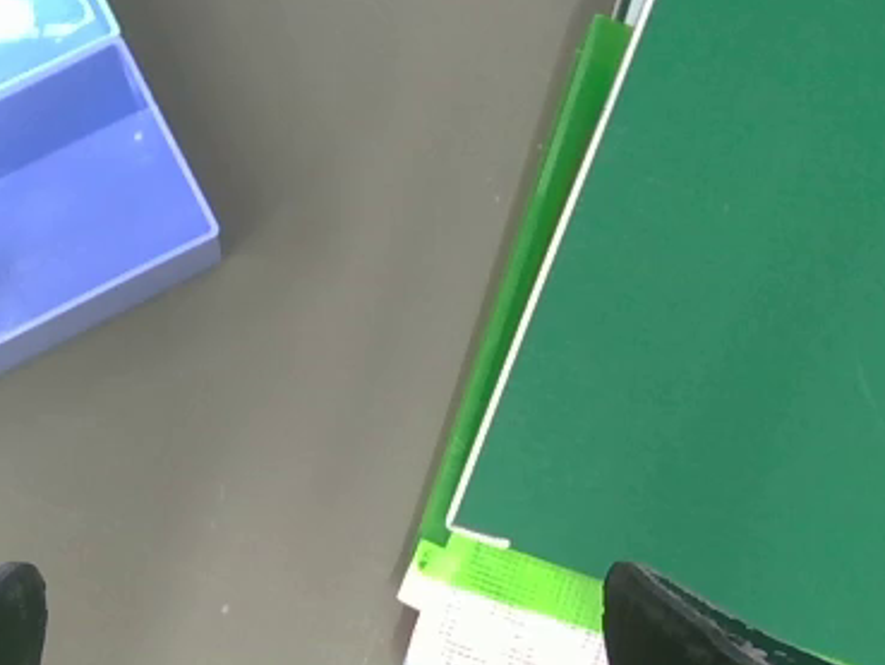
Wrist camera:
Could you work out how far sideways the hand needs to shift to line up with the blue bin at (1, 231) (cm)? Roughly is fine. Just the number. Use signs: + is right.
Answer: -13
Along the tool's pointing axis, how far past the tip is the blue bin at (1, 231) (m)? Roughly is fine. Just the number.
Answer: 0.23
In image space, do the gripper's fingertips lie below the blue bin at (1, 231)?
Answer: yes
